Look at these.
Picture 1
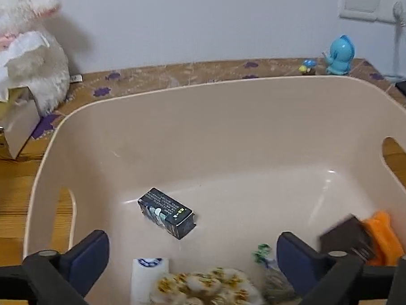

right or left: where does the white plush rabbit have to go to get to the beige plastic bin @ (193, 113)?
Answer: Right
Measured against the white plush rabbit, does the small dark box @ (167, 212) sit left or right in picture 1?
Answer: Right
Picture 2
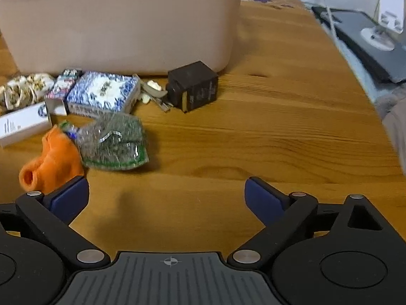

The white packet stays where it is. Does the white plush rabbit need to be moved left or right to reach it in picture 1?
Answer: Right
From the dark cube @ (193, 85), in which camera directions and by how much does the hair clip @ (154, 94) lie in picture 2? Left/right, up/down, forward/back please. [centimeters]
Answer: Left: 3.7 cm, down: 0.7 cm, forward: 2.1 cm
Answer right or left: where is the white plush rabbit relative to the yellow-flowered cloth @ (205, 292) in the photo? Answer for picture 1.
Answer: Left
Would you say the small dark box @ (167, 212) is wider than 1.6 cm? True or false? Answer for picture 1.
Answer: True
